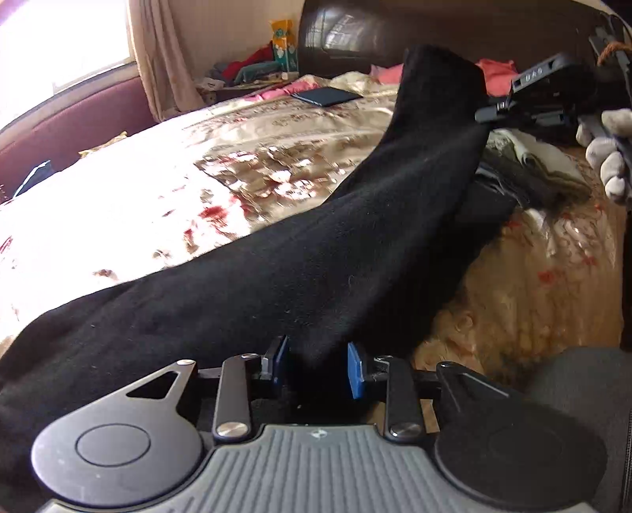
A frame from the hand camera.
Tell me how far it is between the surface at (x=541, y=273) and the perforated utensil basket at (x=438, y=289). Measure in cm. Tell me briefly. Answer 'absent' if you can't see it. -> absent
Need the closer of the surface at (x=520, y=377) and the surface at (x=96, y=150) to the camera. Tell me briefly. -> Should be the surface at (x=520, y=377).
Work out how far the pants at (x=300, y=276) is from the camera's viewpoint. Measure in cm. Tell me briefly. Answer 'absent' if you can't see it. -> Close to 18.6 cm.
